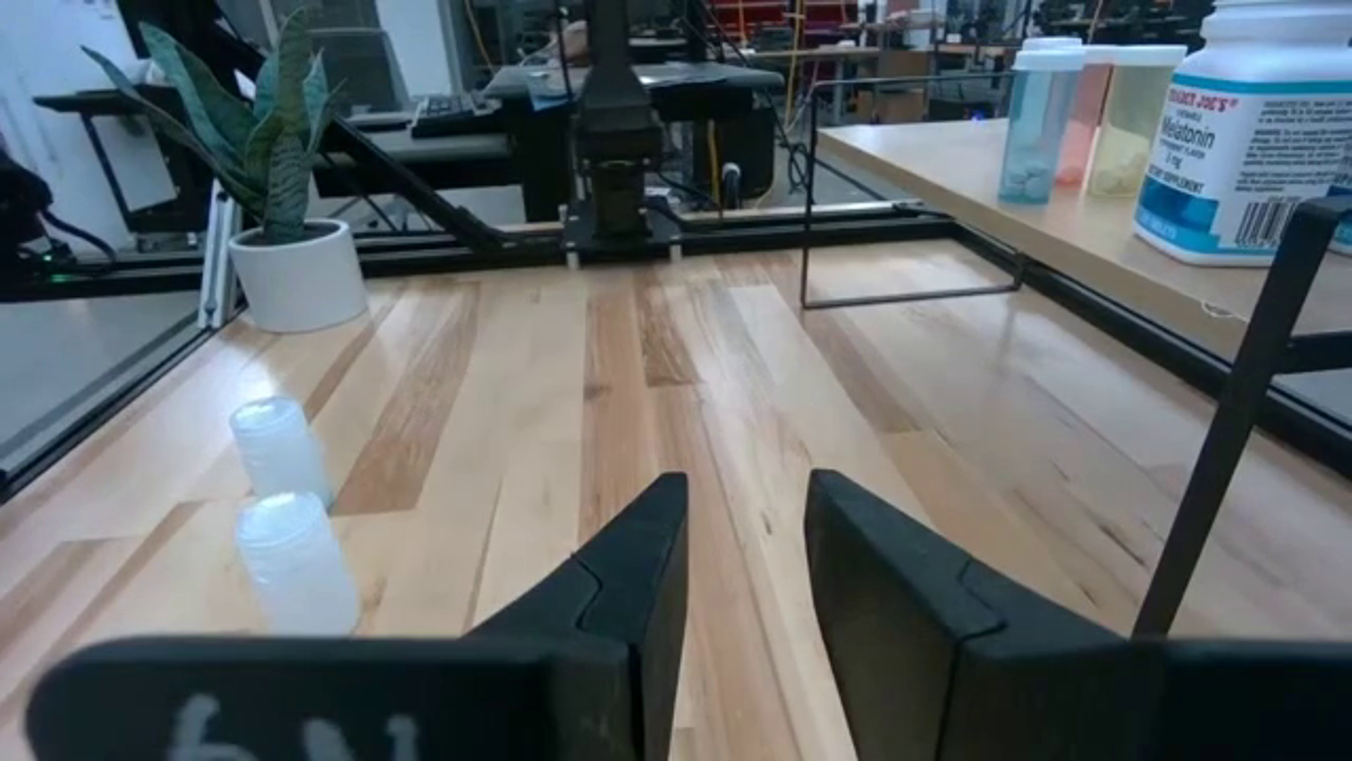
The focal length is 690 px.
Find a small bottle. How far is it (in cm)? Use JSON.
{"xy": [1044, 66], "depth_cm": 28.7}
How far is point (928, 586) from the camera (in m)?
0.07
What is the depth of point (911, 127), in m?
0.50
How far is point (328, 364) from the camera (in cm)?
53.4
